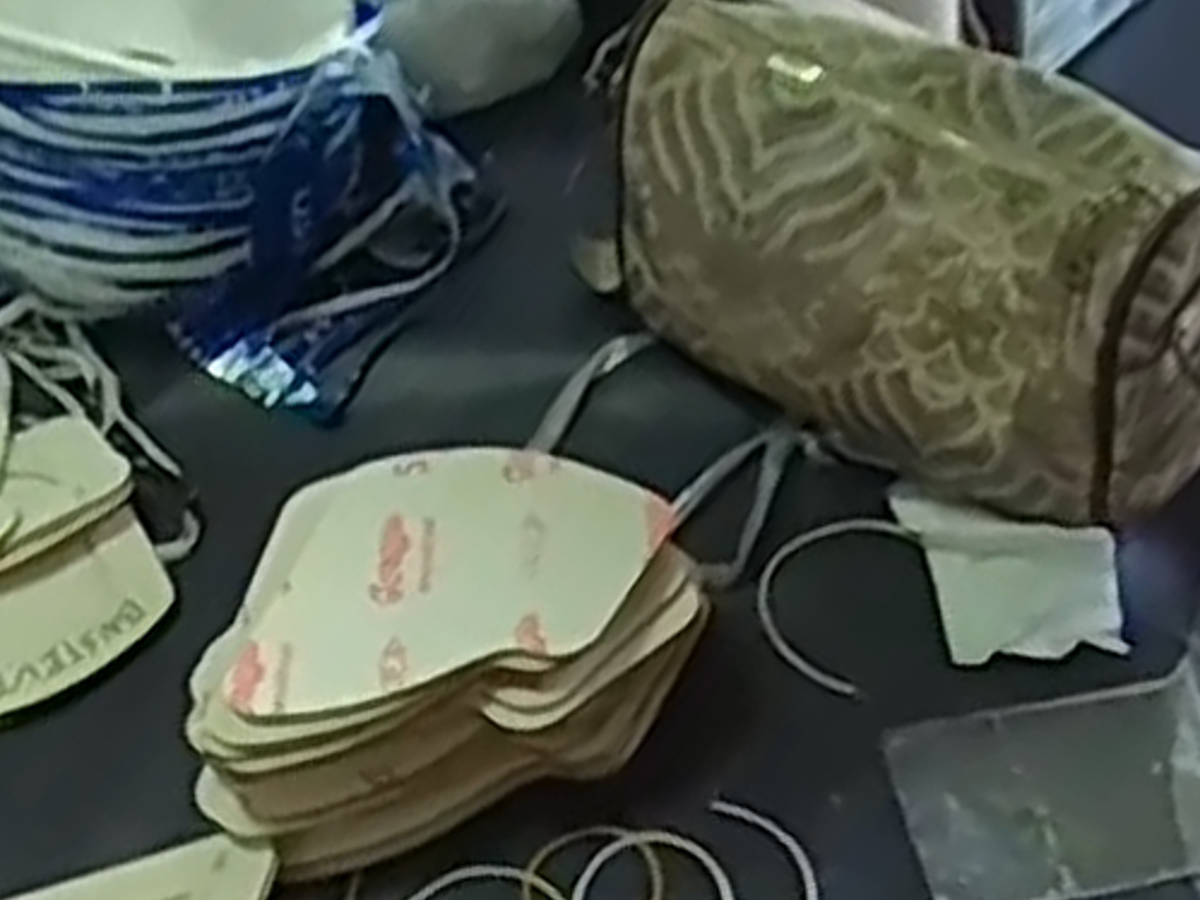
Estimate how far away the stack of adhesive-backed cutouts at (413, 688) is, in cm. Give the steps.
Opposite edges: (197, 662), (685, 662)
True size ≈ 16.2 cm
Size in the image = 685 − 197 = 488 px
Focal length ≈ 1770 px
Distance = focal length × true size / size in the image = 1770 × 16.2 / 488 = 58.8 cm
